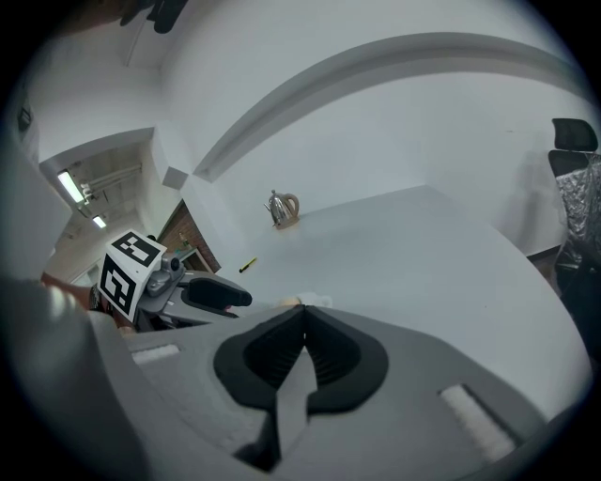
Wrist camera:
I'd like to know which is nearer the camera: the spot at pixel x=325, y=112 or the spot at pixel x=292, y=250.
the spot at pixel x=292, y=250
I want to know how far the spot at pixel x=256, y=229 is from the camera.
approximately 123.3 centimetres
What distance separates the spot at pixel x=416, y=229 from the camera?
approximately 32.1 centimetres
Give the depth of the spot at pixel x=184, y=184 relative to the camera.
approximately 111.7 centimetres
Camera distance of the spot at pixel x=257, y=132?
approximately 79.4 centimetres
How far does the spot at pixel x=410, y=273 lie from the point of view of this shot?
approximately 21.9 centimetres
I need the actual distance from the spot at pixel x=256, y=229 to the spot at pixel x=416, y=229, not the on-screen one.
approximately 116.2 centimetres
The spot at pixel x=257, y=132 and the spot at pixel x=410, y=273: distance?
approximately 106.4 centimetres
